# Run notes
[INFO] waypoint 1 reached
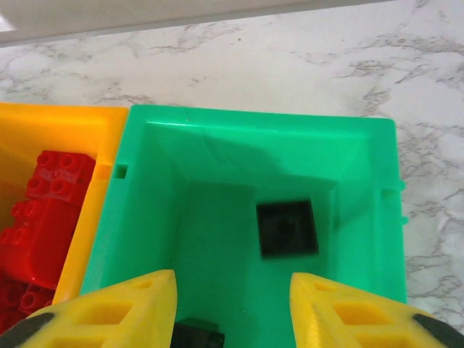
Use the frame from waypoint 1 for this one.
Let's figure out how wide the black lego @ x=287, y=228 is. 33mm
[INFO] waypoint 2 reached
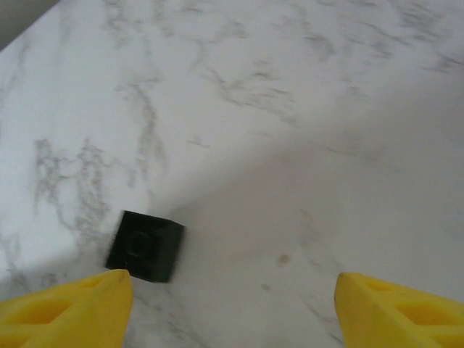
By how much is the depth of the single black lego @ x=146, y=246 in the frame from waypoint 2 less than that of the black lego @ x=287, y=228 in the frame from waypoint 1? 24mm
